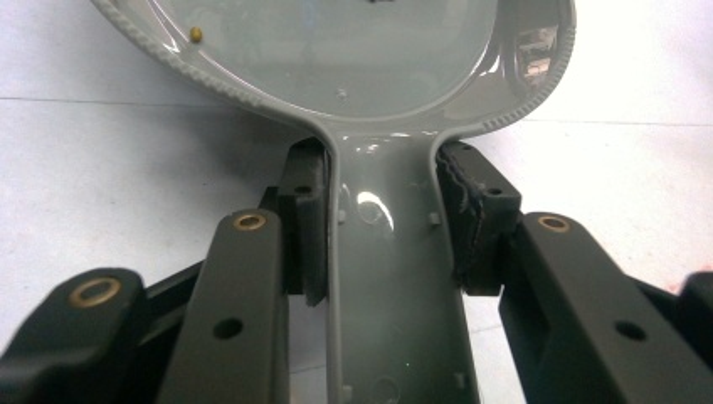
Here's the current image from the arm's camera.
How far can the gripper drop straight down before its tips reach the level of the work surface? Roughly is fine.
3 centimeters.
